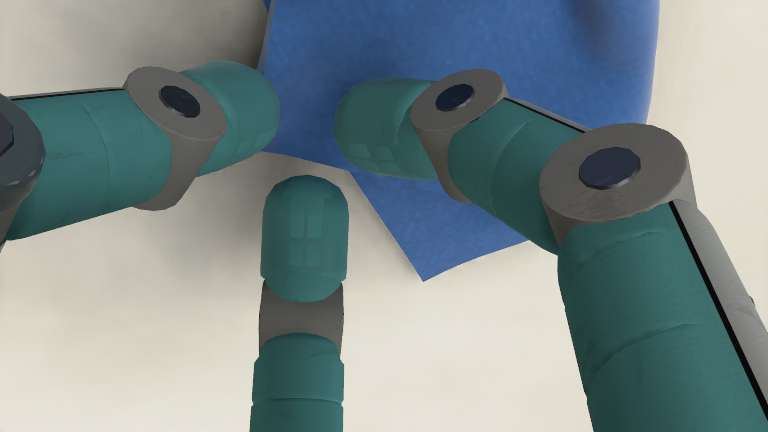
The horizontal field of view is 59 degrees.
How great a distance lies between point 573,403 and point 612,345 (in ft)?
0.741

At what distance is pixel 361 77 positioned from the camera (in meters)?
0.172

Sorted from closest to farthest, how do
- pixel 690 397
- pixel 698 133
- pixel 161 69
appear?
pixel 690 397, pixel 161 69, pixel 698 133

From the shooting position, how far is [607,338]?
0.082 m

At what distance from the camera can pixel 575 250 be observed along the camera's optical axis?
95 mm

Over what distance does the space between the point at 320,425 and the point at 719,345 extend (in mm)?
99

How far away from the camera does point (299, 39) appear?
160mm

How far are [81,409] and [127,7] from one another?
14.0cm

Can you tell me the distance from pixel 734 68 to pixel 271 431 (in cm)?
17.2

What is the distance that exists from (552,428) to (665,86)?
0.161 meters

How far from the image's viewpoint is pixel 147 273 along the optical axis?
0.204 meters

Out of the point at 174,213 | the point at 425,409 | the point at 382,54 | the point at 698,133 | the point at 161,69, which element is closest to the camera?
the point at 161,69

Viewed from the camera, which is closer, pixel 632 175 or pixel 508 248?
pixel 632 175

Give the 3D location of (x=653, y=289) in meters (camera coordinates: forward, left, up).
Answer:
(0.081, -0.032, -0.009)

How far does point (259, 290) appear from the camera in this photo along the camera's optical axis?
0.217 m

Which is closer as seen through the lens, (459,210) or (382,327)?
(459,210)

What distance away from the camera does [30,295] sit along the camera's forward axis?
0.199 m

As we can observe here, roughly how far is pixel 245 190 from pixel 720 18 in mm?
146

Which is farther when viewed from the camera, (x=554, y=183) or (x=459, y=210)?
(x=459, y=210)

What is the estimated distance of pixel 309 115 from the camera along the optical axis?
0.174 meters

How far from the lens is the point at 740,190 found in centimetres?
24.0

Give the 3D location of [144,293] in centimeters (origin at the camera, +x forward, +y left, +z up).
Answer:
(20.8, 7.3, -2.4)

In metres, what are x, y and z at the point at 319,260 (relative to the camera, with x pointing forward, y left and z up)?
(0.163, 0.015, -0.011)
